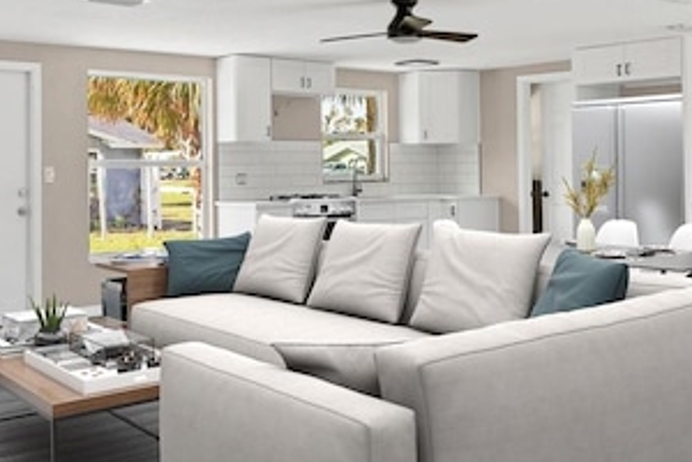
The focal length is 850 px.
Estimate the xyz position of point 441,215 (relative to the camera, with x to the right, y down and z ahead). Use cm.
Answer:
(99, -17, 907)

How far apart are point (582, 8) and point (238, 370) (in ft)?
13.8

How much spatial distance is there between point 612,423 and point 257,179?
5.97m

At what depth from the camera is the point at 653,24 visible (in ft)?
21.0

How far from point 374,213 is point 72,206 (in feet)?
10.1

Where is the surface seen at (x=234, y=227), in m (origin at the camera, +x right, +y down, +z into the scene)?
(-1.04, -0.04, 7.79)

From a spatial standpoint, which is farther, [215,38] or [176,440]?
[215,38]

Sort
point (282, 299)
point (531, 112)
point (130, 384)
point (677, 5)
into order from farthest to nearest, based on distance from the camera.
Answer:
point (531, 112), point (677, 5), point (282, 299), point (130, 384)

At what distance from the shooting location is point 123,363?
3.46 metres

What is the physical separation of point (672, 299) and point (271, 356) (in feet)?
5.44

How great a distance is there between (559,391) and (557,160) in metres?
6.94

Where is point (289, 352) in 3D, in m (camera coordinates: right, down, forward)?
(-0.17, 0.34, 2.47)

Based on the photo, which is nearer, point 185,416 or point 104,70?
point 185,416

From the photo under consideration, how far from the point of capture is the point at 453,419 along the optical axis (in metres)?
2.18

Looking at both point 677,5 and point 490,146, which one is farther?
point 490,146

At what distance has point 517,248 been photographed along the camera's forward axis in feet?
12.5

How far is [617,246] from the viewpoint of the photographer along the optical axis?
5676 millimetres

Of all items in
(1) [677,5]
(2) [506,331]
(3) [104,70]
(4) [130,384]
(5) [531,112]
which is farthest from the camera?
(5) [531,112]

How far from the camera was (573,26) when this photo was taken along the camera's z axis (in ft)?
21.2

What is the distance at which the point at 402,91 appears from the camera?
9.38m

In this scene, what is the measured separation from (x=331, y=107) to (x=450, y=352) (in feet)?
23.0

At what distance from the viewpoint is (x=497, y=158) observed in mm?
9387

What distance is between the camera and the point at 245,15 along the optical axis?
18.4 ft
